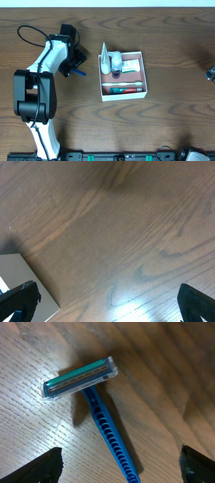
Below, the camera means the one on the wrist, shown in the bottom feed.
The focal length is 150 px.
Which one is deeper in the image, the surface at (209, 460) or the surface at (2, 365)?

surface at (2, 365)

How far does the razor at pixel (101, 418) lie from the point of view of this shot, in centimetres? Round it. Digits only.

10

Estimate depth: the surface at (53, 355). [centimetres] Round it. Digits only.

9

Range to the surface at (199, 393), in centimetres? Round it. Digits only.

10

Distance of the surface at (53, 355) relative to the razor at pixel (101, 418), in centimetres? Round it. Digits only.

5

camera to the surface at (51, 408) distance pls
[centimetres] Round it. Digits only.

11

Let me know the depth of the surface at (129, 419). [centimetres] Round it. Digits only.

11

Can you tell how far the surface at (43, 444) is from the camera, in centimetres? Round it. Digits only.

12

